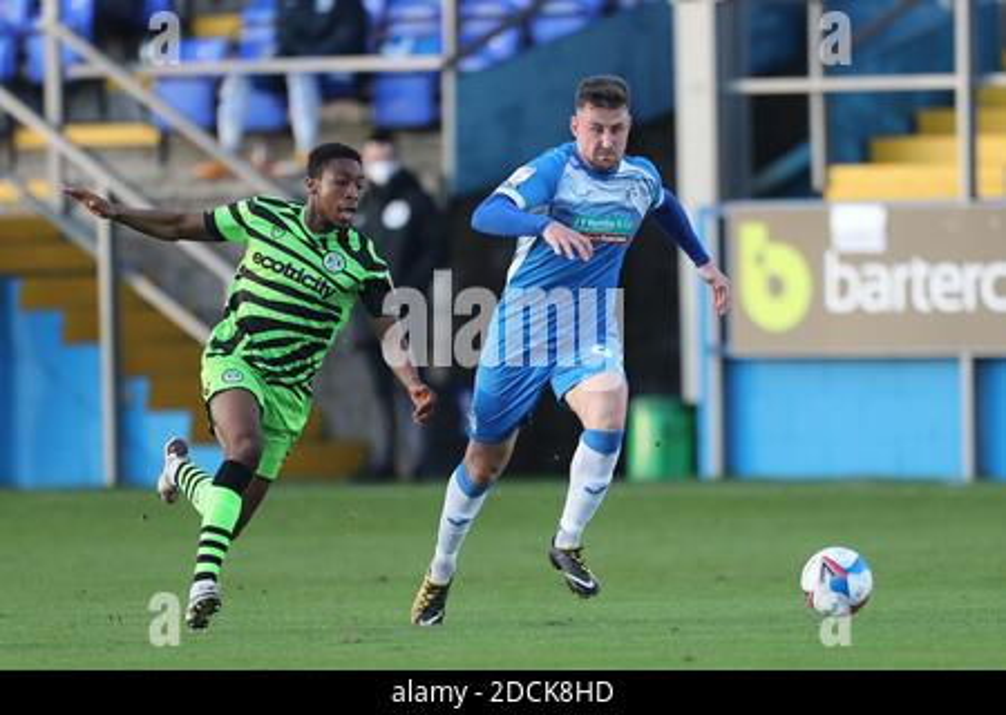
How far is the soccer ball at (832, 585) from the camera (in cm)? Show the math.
Edges: (799, 580), (874, 580)
True span ≈ 27.6 cm
Span in the image = 874 − 799 = 75 px
Focal length ≈ 3270 px
Depth = focal length × true span ÷ span in the image = 3270 × 27.6 ÷ 75 = 1203.4 cm
